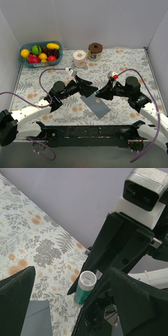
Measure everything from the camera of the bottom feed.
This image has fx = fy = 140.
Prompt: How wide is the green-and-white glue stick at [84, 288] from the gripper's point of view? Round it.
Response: approximately 2 centimeters

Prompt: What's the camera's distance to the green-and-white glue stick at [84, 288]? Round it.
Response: approximately 15 centimeters

